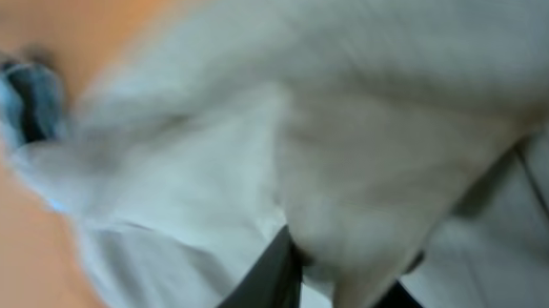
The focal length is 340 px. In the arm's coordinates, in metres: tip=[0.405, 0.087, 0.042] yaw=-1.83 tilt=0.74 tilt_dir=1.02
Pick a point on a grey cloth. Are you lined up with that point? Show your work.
Grey cloth: at (317, 109)
Going straight down, the gripper lands at: (400, 189)
Gap right in the image ≈ -0.042 m
Gap up in the image ≈ 0.024 m
Image right, in the arm's axes = (cos(yaw), sin(yaw)) = (cos(-1.83), sin(-1.83)) = (-0.256, -0.967)
Image up, in the arm's axes = (-sin(yaw), cos(yaw)) = (0.967, -0.256)
Move = gap right · image right + gap up · image up = -0.042 · (-0.256, -0.967) + 0.024 · (0.967, -0.256) = (0.034, 0.034) m
New position = tip + move = (0.405, 0.087) + (0.034, 0.034) = (0.439, 0.121) m
Length of the move = √(0.034² + 0.034²) = 0.048 m
Lined up (within 0.02 m)? 0.048 ≥ 0.02, so no
